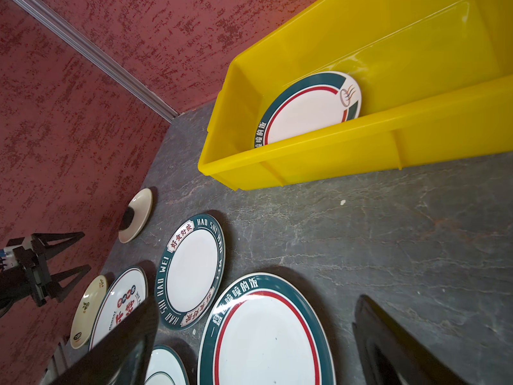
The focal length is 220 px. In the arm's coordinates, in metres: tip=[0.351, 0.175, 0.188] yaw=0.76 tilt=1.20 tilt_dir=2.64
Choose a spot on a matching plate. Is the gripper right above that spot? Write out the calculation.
Matching plate: pixel (310, 109)
Where the gripper would land: (363, 336)
Error right in the picture: about 0.005 m (measured parallel to the ground, though from here the point appears left of the landing spot)
Error up in the picture: about 0.294 m
Picture right, in the arm's axes = (cos(yaw), sin(yaw)) = (cos(0.76), sin(0.76)) = (0.725, 0.689)
Picture up, in the arm's axes = (-sin(yaw), cos(yaw)) = (-0.689, 0.725)
Move = error right * picture right + error up * picture up = 0.005 * (0.725, 0.689) + 0.294 * (-0.689, 0.725) = (-0.199, 0.217) m
Goal = tip + move = (0.351, 0.175) + (-0.199, 0.217) = (0.152, 0.392) m
Length of the move = sqrt((-0.199)^2 + 0.217^2) = 0.294 m
Lined up (within 0.02 m)? 0.294 >= 0.02, so no
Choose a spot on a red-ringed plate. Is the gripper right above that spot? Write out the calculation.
Red-ringed plate: pixel (265, 334)
Where the gripper would land: (363, 336)
Error right in the picture: about -0.109 m
Error up in the picture: about 0.006 m
Picture right, in the arm's axes = (cos(yaw), sin(yaw)) = (cos(0.76), sin(0.76)) = (0.725, 0.689)
Picture up, in the arm's axes = (-sin(yaw), cos(yaw)) = (-0.689, 0.725)
Move = error right * picture right + error up * picture up = -0.109 * (0.725, 0.689) + 0.006 * (-0.689, 0.725) = (-0.083, -0.071) m
Goal = tip + move = (0.351, 0.175) + (-0.083, -0.071) = (0.268, 0.104) m
Length of the move = sqrt((-0.083)^2 + (-0.071)^2) = 0.109 m
Lined up (within 0.02 m)? 0.109 >= 0.02, so no
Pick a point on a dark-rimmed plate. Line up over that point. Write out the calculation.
Dark-rimmed plate: pixel (190, 271)
Where the gripper would land: (363, 336)
Error right in the picture: about -0.269 m
Error up in the picture: about 0.101 m
Picture right, in the arm's axes = (cos(yaw), sin(yaw)) = (cos(0.76), sin(0.76)) = (0.725, 0.689)
Picture up, in the arm's axes = (-sin(yaw), cos(yaw)) = (-0.689, 0.725)
Move = error right * picture right + error up * picture up = -0.269 * (0.725, 0.689) + 0.101 * (-0.689, 0.725) = (-0.265, -0.112) m
Goal = tip + move = (0.351, 0.175) + (-0.265, -0.112) = (0.086, 0.063) m
Length of the move = sqrt((-0.265)^2 + (-0.112)^2) = 0.288 m
Lined up before moving (within 0.02 m)? 0.288 >= 0.02, so no
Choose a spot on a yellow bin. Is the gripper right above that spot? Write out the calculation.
Yellow bin: pixel (349, 149)
Where the gripper would land: (363, 336)
Error right in the picture: about 0.045 m (measured parallel to the ground, though from here the point appears left of the landing spot)
Error up in the picture: about 0.156 m
Picture right, in the arm's axes = (cos(yaw), sin(yaw)) = (cos(0.76), sin(0.76)) = (0.725, 0.689)
Picture up, in the arm's axes = (-sin(yaw), cos(yaw)) = (-0.689, 0.725)
Move = error right * picture right + error up * picture up = 0.045 * (0.725, 0.689) + 0.156 * (-0.689, 0.725) = (-0.075, 0.144) m
Goal = tip + move = (0.351, 0.175) + (-0.075, 0.144) = (0.276, 0.319) m
Length of the move = sqrt((-0.075)^2 + 0.144^2) = 0.162 m
Lined up (within 0.02 m)? 0.162 >= 0.02, so no
